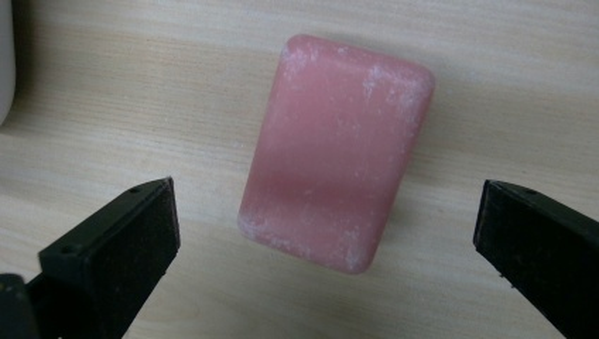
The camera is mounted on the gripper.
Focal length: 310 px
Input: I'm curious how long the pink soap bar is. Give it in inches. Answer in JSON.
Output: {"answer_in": 2.9}
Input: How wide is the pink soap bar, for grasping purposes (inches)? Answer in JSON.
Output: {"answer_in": 2.0}
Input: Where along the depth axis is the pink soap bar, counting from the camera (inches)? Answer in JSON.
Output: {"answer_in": 4.0}
